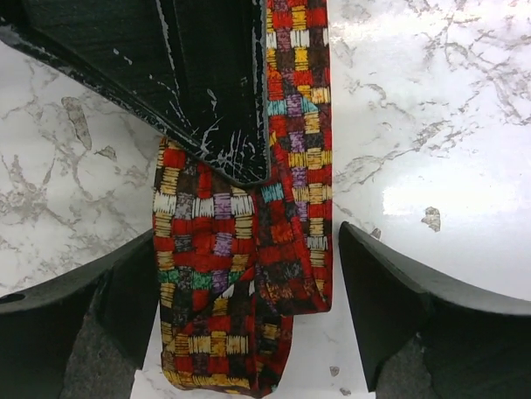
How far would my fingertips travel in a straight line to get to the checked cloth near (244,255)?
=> It measures 32 millimetres.
